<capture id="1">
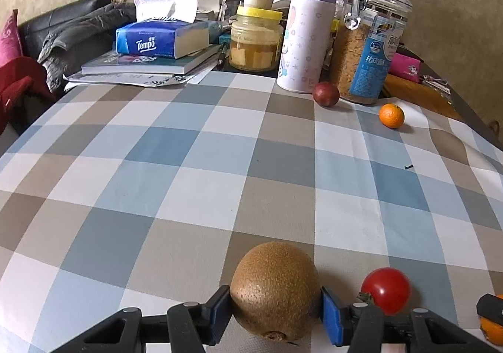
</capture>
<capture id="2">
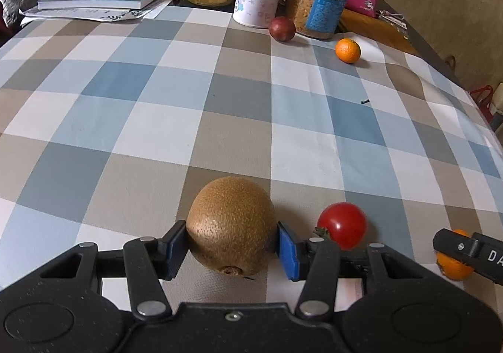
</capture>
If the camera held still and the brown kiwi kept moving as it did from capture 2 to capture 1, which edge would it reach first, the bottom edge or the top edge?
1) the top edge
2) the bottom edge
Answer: 2) the bottom edge
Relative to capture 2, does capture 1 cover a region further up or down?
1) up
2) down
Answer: 1) up
